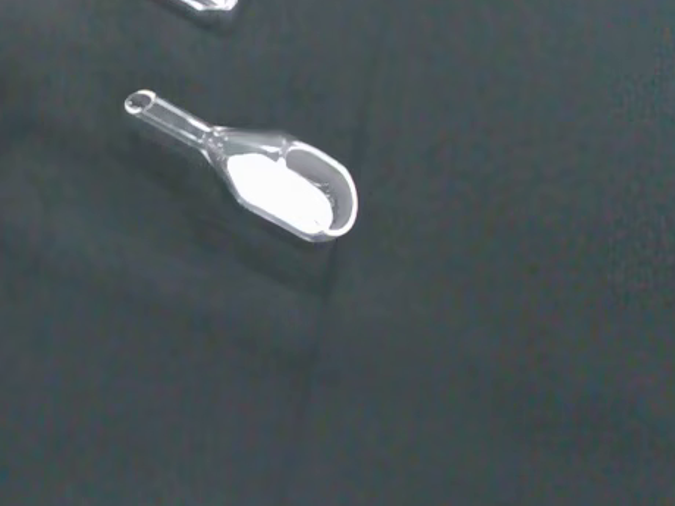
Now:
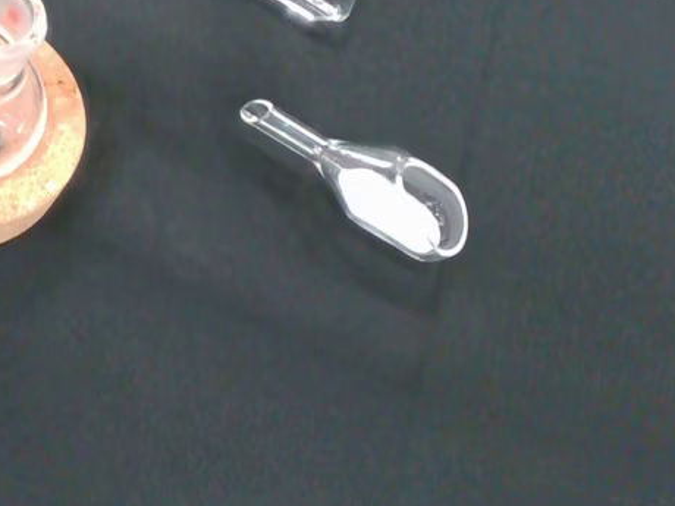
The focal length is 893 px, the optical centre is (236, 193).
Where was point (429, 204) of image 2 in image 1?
[319, 186]
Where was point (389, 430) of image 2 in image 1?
[281, 407]
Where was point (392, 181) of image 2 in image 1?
[279, 164]
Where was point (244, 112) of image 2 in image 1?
[128, 103]
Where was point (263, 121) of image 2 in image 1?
[146, 111]
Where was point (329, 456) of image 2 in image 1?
[220, 436]
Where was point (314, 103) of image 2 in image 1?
[204, 92]
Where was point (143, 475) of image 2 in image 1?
[29, 464]
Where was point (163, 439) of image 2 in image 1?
[50, 427]
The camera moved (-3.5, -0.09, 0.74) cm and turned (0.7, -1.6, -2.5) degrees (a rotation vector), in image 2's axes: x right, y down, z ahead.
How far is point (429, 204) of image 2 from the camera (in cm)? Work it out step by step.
Match in image 1: (319, 186)
Lens distortion: small
With the camera's turn undone = (319, 186) rotated by (-0.7, 1.6, 2.5) degrees = (344, 201)
Parallax in x = 344 - 429 = -85 px
Pixels from centre = 344 - 236 = 108 px
Depth = (focal length · move right - pixels from centre · move ahead) / parallax = (893 · (-3.5) - 108 · 0.74) / (-85) = (-3125.5 - 79.92) / (-85) = -3205.42 / (-85) = 37.7 cm
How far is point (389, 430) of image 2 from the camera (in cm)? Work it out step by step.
Match in image 1: (281, 407)
Lens distortion: small
With the camera's turn undone = (281, 407) rotated by (-0.7, 1.6, 2.5) degrees = (297, 421)
Parallax in x = 297 - 389 = -92 px
Pixels from centre = 297 - 236 = 61 px
Depth = (focal length · move right - pixels from centre · move ahead) / parallax = (893 · (-3.5) - 61 · 0.74) / (-92) = (-3125.5 - 45.14) / (-92) = -3170.64 / (-92) = 34.5 cm
